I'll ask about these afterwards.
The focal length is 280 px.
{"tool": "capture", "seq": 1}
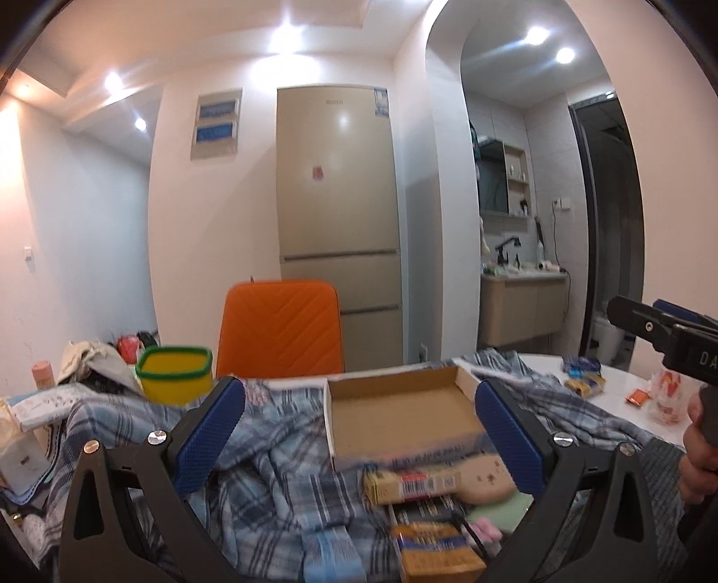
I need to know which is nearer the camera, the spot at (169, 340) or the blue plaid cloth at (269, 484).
the blue plaid cloth at (269, 484)
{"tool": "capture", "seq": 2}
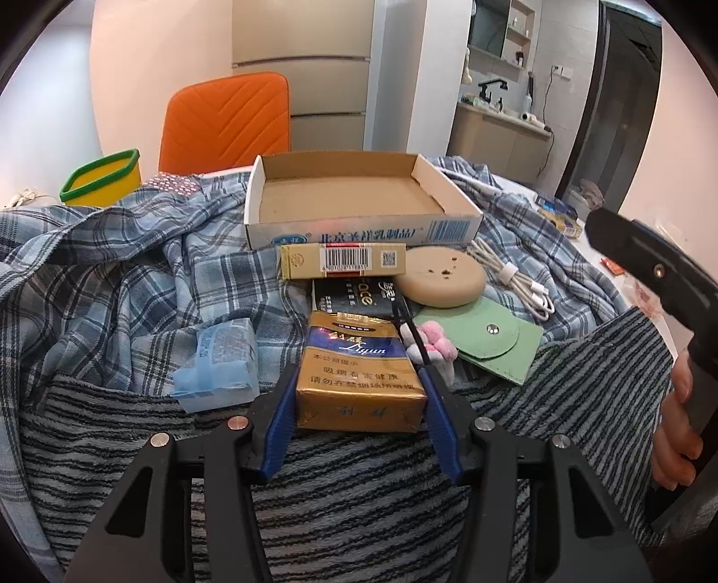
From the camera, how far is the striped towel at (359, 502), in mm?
87 millimetres
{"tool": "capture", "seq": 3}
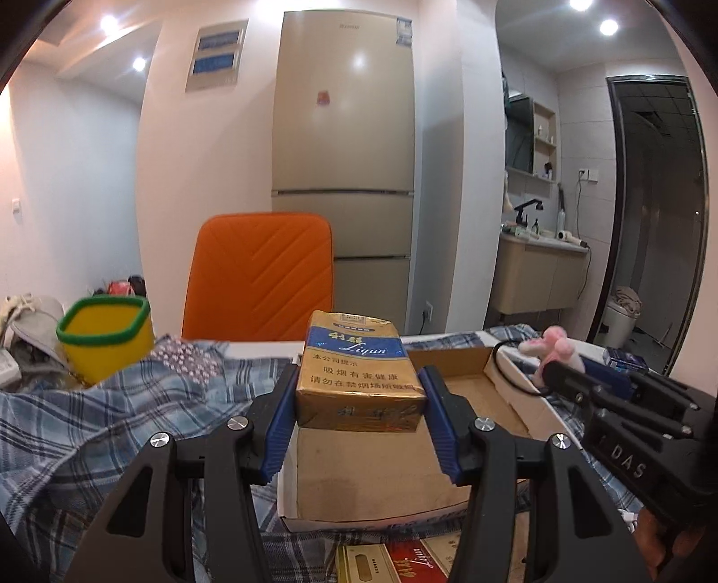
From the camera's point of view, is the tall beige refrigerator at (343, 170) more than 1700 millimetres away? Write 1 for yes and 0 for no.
0
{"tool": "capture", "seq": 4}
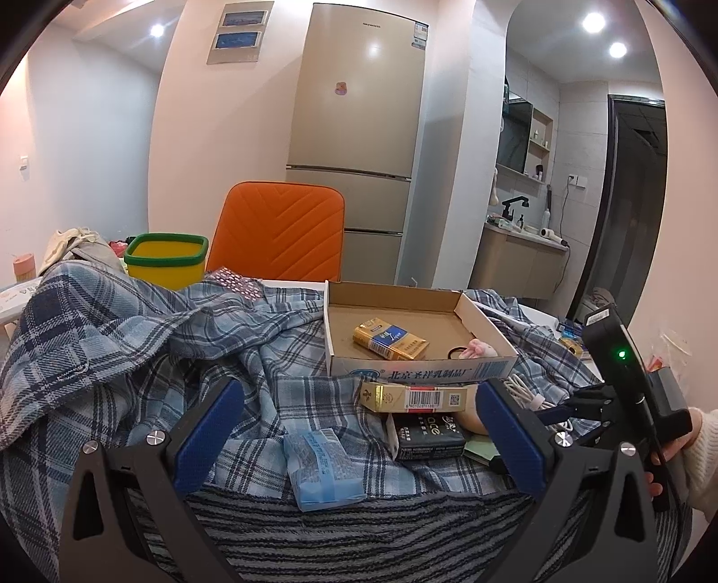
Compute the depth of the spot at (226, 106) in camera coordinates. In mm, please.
1152 millimetres
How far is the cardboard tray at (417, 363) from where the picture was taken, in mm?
279 millimetres
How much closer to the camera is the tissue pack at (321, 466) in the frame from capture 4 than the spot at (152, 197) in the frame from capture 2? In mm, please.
134 millimetres
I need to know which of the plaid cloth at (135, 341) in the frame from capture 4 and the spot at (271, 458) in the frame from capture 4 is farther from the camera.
the spot at (271, 458) in the frame from capture 4
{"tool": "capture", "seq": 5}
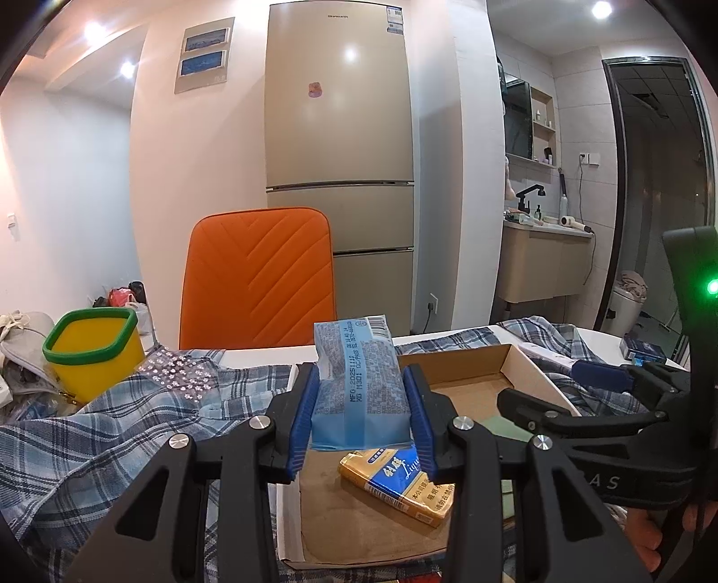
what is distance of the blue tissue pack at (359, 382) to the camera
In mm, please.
108 millimetres
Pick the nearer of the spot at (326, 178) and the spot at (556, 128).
the spot at (326, 178)
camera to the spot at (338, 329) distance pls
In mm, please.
138 millimetres
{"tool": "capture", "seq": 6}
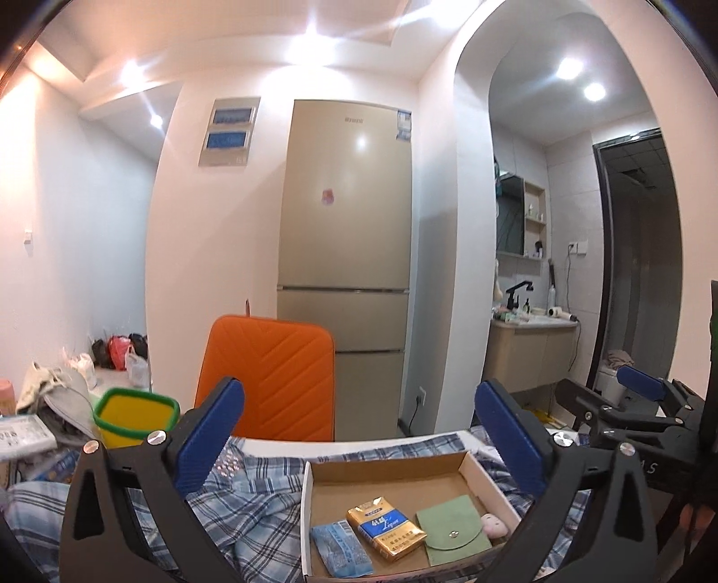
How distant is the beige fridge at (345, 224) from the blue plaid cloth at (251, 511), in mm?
955 millimetres
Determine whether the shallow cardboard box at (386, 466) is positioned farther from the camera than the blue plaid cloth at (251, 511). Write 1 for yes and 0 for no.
1
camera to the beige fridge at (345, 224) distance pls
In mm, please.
1023 millimetres
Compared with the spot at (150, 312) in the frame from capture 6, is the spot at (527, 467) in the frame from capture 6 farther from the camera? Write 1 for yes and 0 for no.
0
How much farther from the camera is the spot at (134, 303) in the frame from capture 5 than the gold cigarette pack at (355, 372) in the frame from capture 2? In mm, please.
1707 millimetres
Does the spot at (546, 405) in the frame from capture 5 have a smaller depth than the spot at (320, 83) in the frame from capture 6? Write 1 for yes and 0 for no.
1
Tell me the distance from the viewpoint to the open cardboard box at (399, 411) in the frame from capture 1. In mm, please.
404 millimetres
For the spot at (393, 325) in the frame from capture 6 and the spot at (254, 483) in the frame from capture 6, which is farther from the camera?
the spot at (393, 325) in the frame from capture 6
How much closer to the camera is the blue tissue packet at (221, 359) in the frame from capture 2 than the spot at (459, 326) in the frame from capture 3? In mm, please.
1190 millimetres
